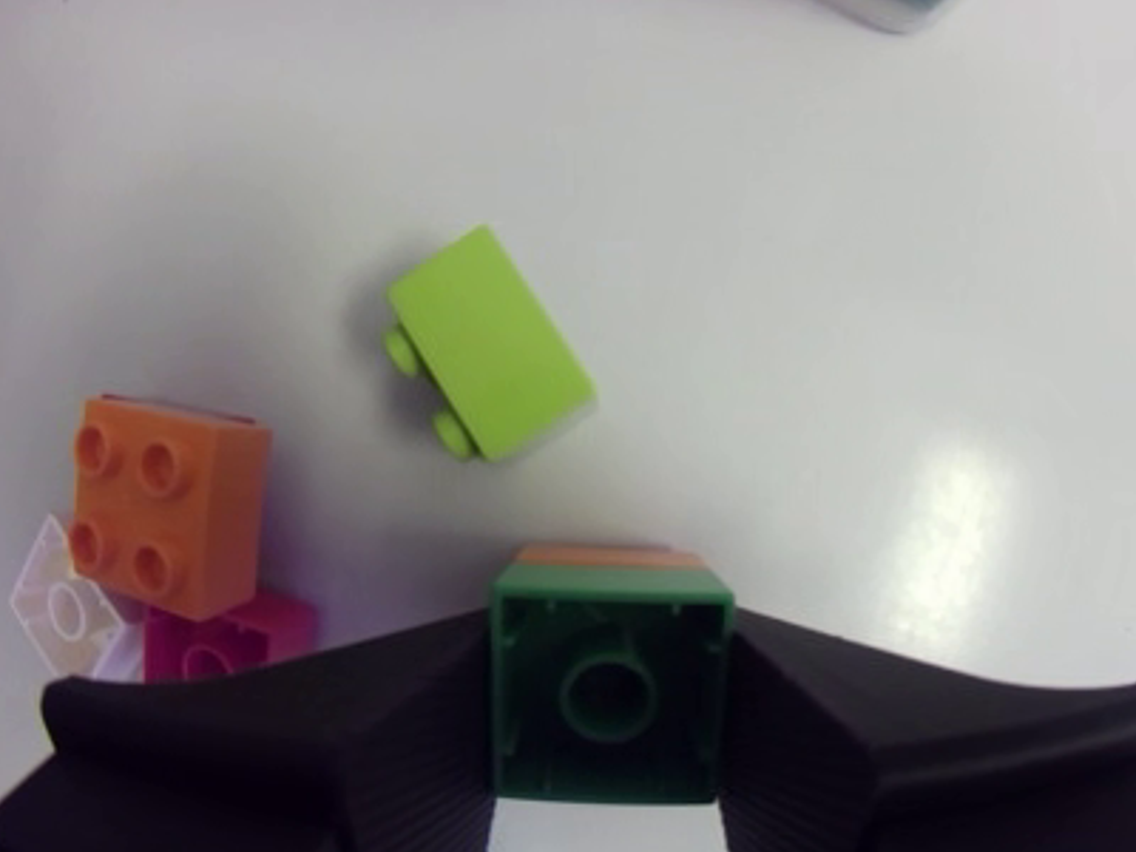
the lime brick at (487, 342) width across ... 19 mm
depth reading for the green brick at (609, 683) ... 91 mm
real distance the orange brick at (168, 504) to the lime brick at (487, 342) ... 57 mm
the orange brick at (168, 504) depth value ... 83 mm
